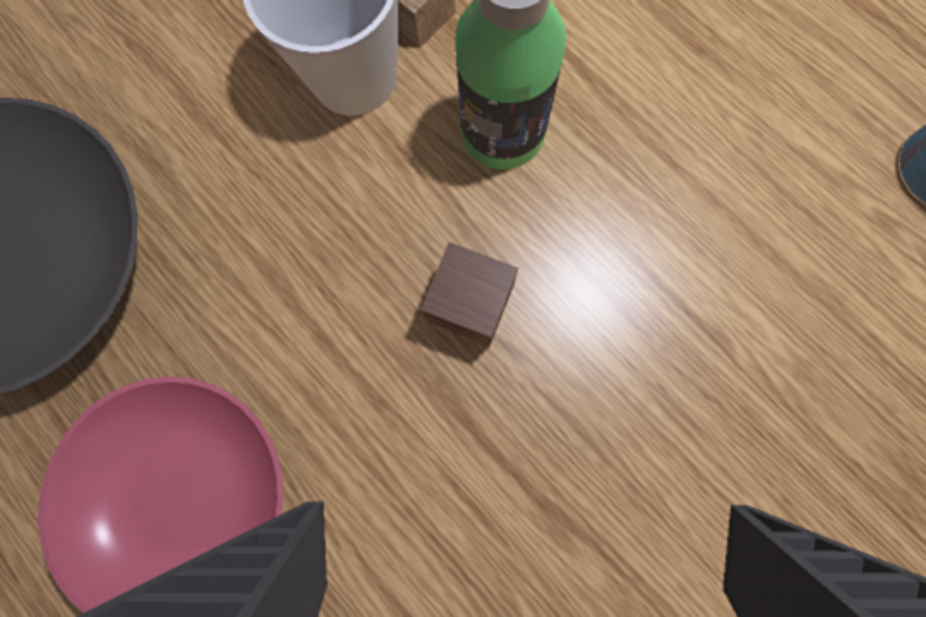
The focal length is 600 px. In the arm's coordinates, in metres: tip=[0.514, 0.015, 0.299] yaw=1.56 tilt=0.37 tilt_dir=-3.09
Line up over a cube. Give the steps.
Cube: at (469, 293)
Where the gripper would land: (494, 458)
Gap right in the image ≈ -0.014 m
Gap up in the image ≈ 0.084 m
Image right, in the arm's axes = (cos(yaw), sin(yaw)) = (cos(1.56), sin(1.56)) = (0.011, 1.000)
Image up, in the arm's axes = (-sin(yaw), cos(yaw)) = (-1.000, 0.011)
Move = gap right × image right + gap up × image up = -0.014 × (0.011, 1.000) + 0.084 × (-1.000, 0.011) = (-0.084, -0.013) m
Goal = tip + move = (0.514, 0.015) + (-0.084, -0.013) = (0.430, 0.002) m
Length of the move = √((-0.084)² + (-0.013)²) = 0.085 m
Lined up already (within 0.02 m)? 0.085 ≥ 0.02, so no
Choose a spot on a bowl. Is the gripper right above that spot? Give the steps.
Bowl: at (153, 485)
Where the gripper would land: (494, 458)
Gap right in the image ≈ -0.185 m
Gap up in the image ≈ -0.015 m
Image right, in the arm's axes = (cos(yaw), sin(yaw)) = (cos(1.56), sin(1.56)) = (0.011, 1.000)
Image up, in the arm's axes = (-sin(yaw), cos(yaw)) = (-1.000, 0.011)
Move = gap right × image right + gap up × image up = -0.185 × (0.011, 1.000) + (-0.015) × (-1.000, 0.011) = (0.013, -0.185) m
Goal = tip + move = (0.514, 0.015) + (0.013, -0.185) = (0.527, -0.170) m
Length of the move = √(0.013² + (-0.185)²) = 0.185 m
Lined up (within 0.02 m)? 0.185 ≥ 0.02, so no
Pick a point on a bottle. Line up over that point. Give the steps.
Bottle: at (508, 77)
Where the gripper would land: (494, 458)
Gap right in the image ≈ 0.005 m
Gap up in the image ≈ 0.170 m
Image right, in the arm's axes = (cos(yaw), sin(yaw)) = (cos(1.56), sin(1.56)) = (0.011, 1.000)
Image up, in the arm's axes = (-sin(yaw), cos(yaw)) = (-1.000, 0.011)
Move = gap right × image right + gap up × image up = 0.005 × (0.011, 1.000) + 0.170 × (-1.000, 0.011) = (-0.170, 0.007) m
Goal = tip + move = (0.514, 0.015) + (-0.170, 0.007) = (0.344, 0.022) m
Length of the move = √((-0.170)² + 0.007²) = 0.170 m
Lined up already (within 0.02 m)? 0.170 ≥ 0.02, so no
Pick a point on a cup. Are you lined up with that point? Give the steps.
Cup: at (340, 67)
Where the gripper would land: (494, 458)
Gap right in the image ≈ -0.078 m
Gap up in the image ≈ 0.195 m
Image right, in the arm's axes = (cos(yaw), sin(yaw)) = (cos(1.56), sin(1.56)) = (0.011, 1.000)
Image up, in the arm's axes = (-sin(yaw), cos(yaw)) = (-1.000, 0.011)
Move = gap right × image right + gap up × image up = -0.078 × (0.011, 1.000) + 0.195 × (-1.000, 0.011) = (-0.196, -0.076) m
Goal = tip + move = (0.514, 0.015) + (-0.196, -0.076) = (0.318, -0.061) m
Length of the move = √((-0.196)² + (-0.076)²) = 0.210 m
Lined up (within 0.02 m)? 0.210 ≥ 0.02, so no
